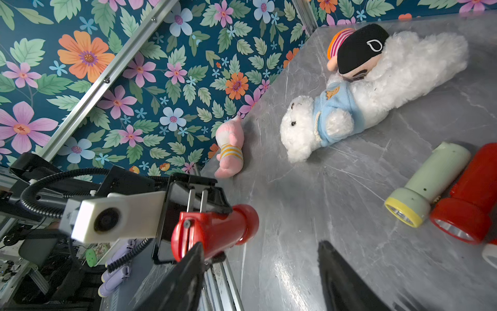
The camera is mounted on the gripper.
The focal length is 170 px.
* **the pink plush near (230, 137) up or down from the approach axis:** down
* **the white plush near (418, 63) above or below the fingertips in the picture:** above
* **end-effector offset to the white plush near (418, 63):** right 22.1 cm / up 8.3 cm / forward 20.5 cm
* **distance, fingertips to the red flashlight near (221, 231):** 7.3 cm
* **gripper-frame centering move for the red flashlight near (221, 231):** left 3.3 cm / down 4.3 cm
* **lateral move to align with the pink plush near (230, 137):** left 8.3 cm
